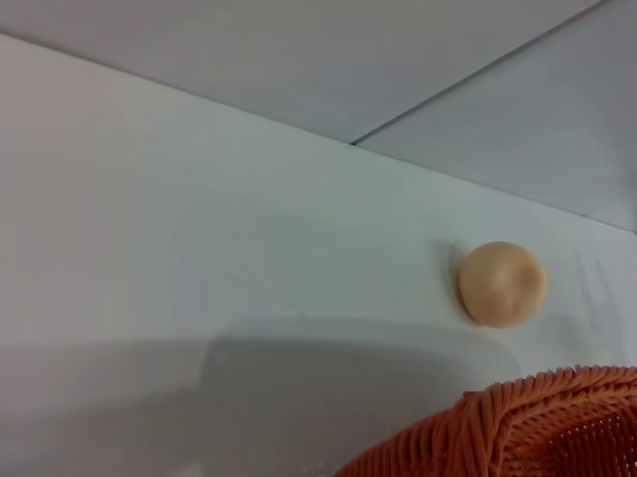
is the spot at [526, 336] behind the spot at [187, 225] depth-wise
Answer yes or no.
yes
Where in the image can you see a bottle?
not in this picture
What is the depth separation between the spot at [529, 38] and the spot at [576, 173], the farther of the two? [inches] Just the number.
8.5
